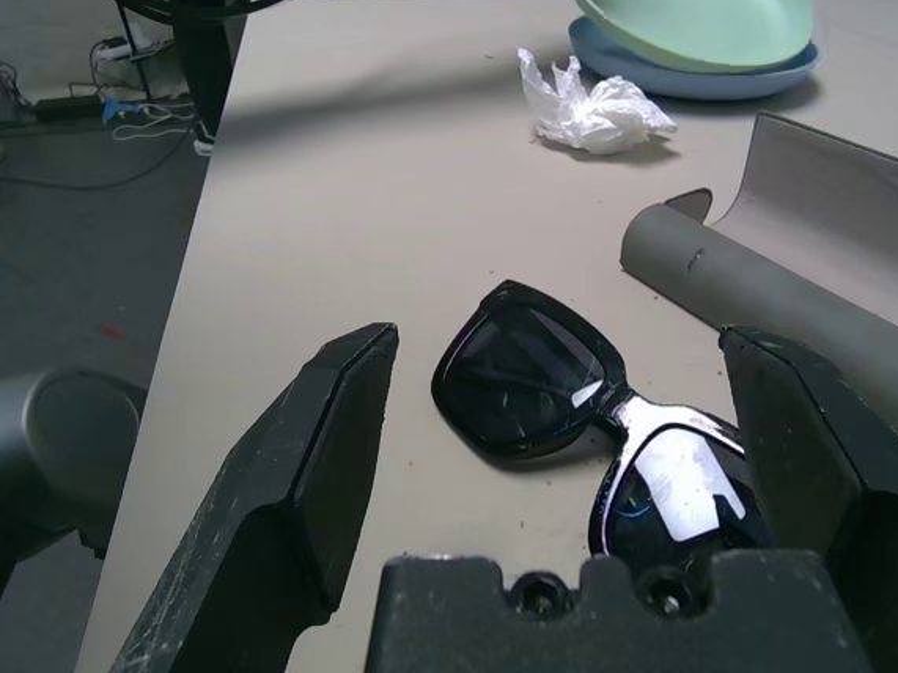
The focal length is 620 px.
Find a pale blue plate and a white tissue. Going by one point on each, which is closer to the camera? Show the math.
Pale blue plate: at (595, 47), depth ≈ 44.0 cm
White tissue: at (614, 118), depth ≈ 33.9 cm
Comparison: 33.9 < 44.0
Answer: white tissue
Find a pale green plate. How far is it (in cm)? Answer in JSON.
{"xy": [700, 0], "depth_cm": 43.9}
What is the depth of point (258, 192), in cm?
30.1
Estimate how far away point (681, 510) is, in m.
0.154
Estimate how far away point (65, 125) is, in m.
2.291
